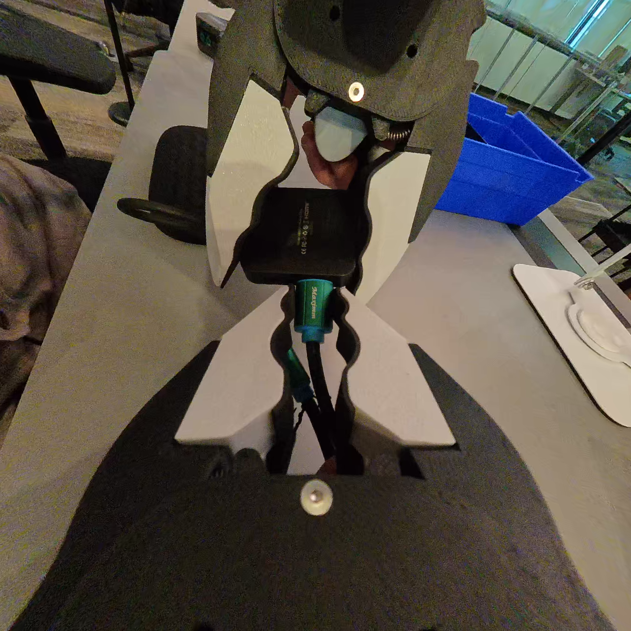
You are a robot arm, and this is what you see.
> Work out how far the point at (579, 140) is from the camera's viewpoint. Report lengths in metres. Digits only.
3.350
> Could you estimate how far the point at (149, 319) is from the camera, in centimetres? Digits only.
19.8
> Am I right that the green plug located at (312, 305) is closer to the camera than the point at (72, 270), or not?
yes
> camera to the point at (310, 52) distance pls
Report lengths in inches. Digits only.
3.9
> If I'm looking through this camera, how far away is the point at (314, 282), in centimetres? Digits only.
13.7
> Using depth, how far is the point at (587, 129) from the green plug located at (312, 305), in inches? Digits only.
206.5
